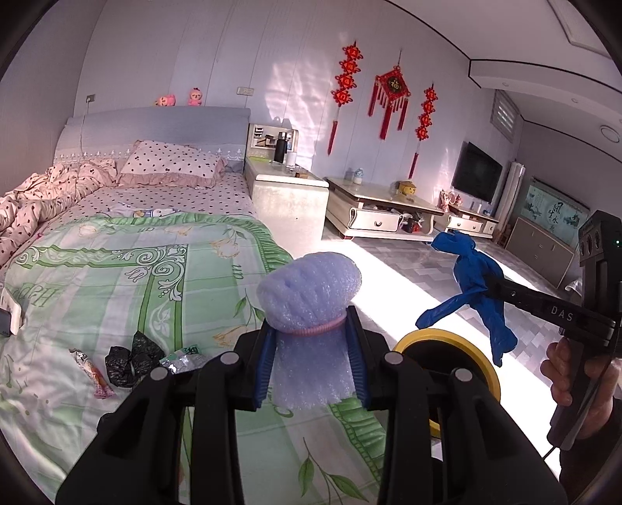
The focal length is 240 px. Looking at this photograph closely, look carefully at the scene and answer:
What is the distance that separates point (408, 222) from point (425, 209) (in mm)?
250

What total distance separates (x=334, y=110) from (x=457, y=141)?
7.080 ft

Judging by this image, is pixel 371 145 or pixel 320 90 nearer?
pixel 320 90

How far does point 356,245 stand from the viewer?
2.21 m

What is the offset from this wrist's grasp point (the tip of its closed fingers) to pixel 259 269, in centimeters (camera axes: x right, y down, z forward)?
(-13.6, 0.9, 48.3)

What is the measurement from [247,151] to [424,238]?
2142 mm

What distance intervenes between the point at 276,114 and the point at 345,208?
117.4 centimetres

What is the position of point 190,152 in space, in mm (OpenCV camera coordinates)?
(-900, -738, 1499)

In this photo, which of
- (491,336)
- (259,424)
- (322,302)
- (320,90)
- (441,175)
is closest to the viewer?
(322,302)

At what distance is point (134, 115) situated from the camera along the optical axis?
1.42m

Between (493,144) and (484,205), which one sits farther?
(484,205)

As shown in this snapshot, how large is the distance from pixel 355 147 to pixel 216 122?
154.3 centimetres

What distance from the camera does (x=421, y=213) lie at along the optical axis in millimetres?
2702

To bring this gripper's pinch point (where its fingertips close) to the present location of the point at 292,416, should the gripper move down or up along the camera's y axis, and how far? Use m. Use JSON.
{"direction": "down", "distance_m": 0.203}

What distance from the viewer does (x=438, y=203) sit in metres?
3.40

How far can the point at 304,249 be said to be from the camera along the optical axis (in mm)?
1549

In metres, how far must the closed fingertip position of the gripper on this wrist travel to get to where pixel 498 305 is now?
0.18

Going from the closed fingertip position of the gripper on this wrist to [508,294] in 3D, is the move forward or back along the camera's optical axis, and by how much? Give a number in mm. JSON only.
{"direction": "forward", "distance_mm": 26}

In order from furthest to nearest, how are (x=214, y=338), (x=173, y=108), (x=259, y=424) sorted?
(x=173, y=108), (x=214, y=338), (x=259, y=424)

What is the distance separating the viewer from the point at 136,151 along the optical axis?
4.241 feet

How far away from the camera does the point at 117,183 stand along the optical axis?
119.0 centimetres

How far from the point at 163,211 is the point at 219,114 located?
1308mm

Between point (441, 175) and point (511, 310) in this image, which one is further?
point (441, 175)

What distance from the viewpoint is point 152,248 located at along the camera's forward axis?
2.015 feet

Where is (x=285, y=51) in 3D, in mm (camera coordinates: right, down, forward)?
(-262, -2006, 1748)

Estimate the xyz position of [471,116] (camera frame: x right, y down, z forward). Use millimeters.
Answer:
(2592, -2215, 2774)

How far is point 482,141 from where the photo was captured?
3.09 m
